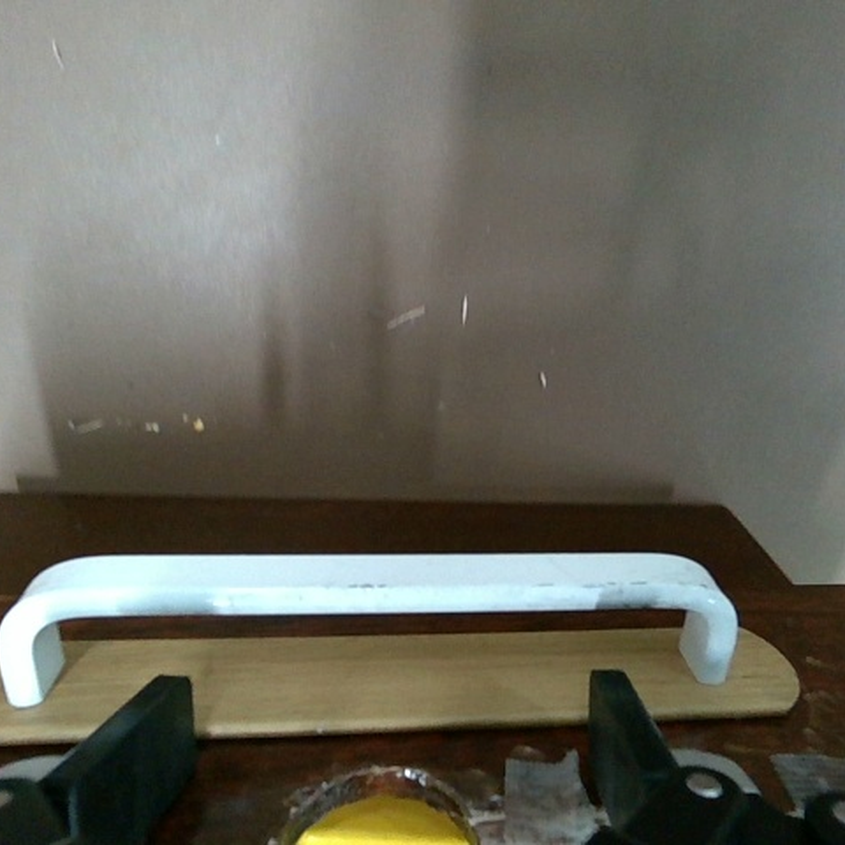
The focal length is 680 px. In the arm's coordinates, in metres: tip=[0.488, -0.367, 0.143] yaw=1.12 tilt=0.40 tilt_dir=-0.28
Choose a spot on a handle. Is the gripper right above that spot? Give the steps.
Handle: pixel (374, 581)
Going straight down, the gripper lands at: (388, 688)
Error right in the image ~ -0.001 m
Error up in the image ~ 0.030 m
Image right, in the arm's axes = (cos(yaw), sin(yaw)) = (cos(1.12), sin(1.12)) = (0.436, 0.900)
Image up, in the arm's axes = (-sin(yaw), cos(yaw)) = (-0.900, 0.436)
Move = error right * image right + error up * image up = -0.001 * (0.436, 0.900) + 0.030 * (-0.900, 0.436) = (-0.027, 0.012) m
Goal = tip + move = (0.488, -0.367) + (-0.027, 0.012) = (0.461, -0.355) m
Distance to move = sqrt((-0.027)**2 + 0.012**2) = 0.030 m
Lined up (within 0.02 m)? 0.030 >= 0.02, so no
